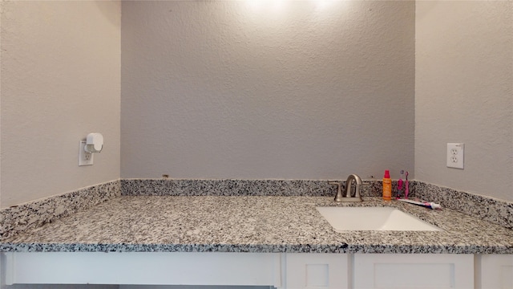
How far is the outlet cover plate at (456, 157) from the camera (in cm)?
102.3
